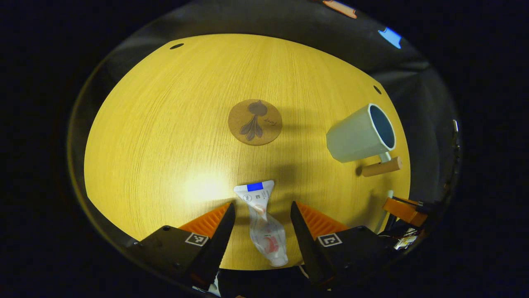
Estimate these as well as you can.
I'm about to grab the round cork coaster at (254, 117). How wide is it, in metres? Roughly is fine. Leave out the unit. 0.07
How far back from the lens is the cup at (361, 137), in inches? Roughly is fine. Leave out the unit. 5
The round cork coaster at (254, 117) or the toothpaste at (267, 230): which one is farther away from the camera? round cork coaster
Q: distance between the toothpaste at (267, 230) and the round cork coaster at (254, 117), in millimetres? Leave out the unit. 159
